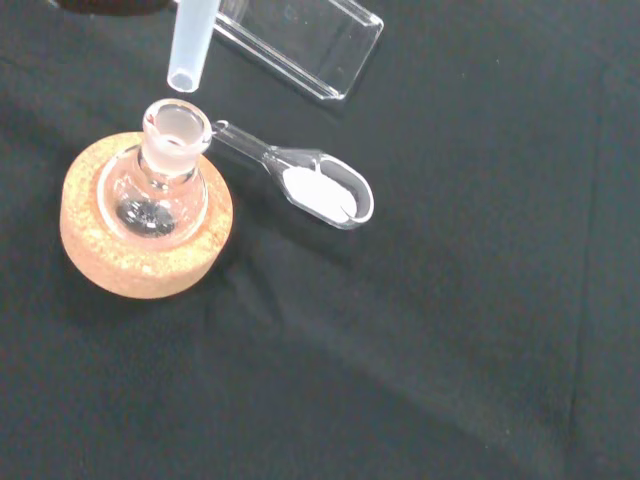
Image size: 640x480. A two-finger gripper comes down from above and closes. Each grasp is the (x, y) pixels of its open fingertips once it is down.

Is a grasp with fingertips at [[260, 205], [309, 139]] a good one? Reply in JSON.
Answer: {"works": true}

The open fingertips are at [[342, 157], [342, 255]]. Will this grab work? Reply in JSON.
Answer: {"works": true}

